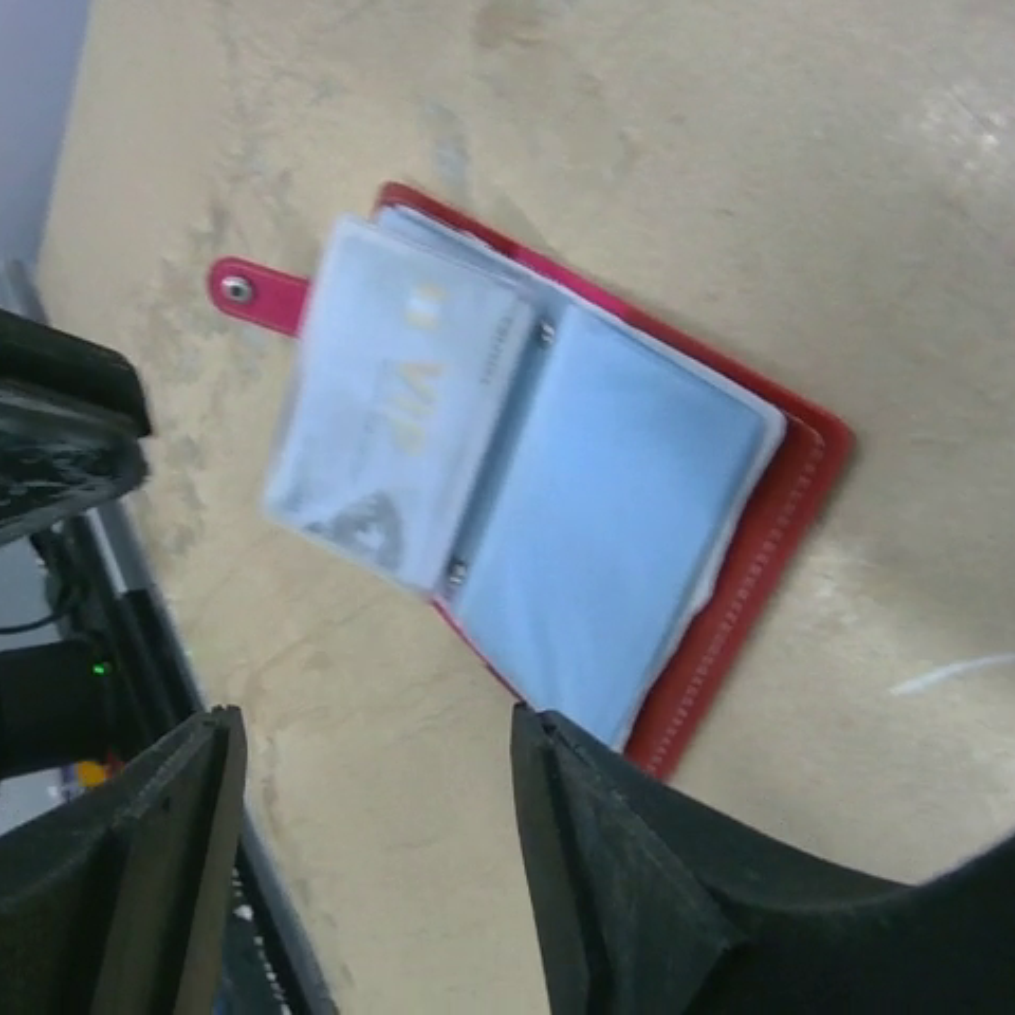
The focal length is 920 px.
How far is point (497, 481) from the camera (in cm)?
24.1
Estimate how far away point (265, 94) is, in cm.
33.1
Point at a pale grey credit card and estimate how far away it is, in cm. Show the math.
Pixel: (421, 322)
Edge pixels: (333, 546), (443, 258)
Apparent size = sqrt((443 - 333)^2 + (546 - 258)^2) = 308 px
Actual size ≈ 8.7 cm
Depth = focal length * actual size / apparent size = 920 * 8.7 / 308 = 26.0 cm
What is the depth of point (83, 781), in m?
0.466
